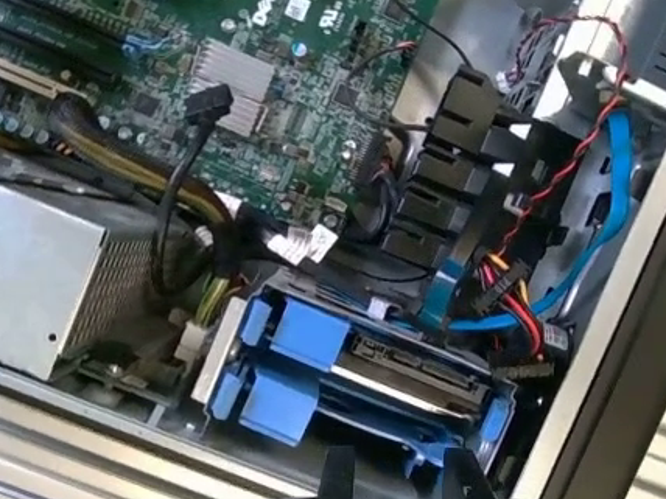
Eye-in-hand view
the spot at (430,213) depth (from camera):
306 millimeters
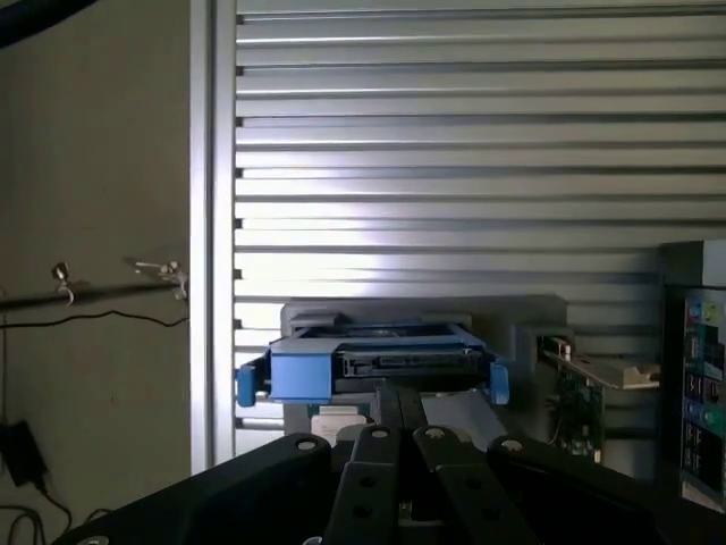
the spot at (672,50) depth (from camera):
332 millimeters
